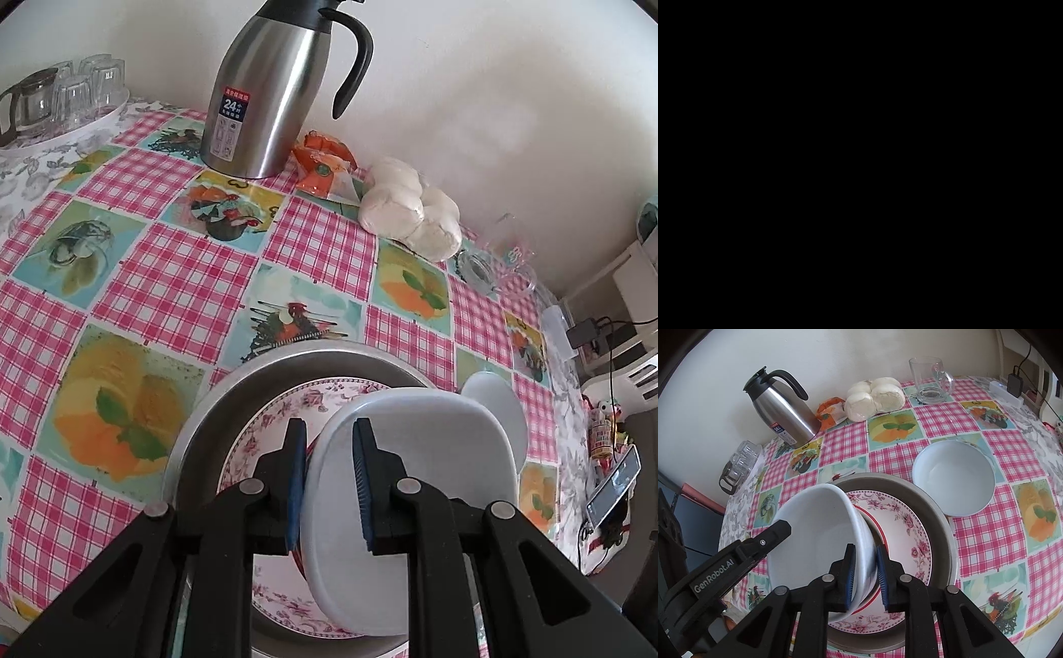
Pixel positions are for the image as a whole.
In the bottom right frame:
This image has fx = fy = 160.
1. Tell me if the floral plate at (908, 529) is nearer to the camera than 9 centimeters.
No
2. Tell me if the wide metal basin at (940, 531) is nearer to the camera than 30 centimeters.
Yes
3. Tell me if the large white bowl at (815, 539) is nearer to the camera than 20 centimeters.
Yes
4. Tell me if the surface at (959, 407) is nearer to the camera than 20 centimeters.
No
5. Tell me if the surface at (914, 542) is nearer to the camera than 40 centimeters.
Yes
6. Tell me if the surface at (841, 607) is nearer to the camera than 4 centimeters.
No
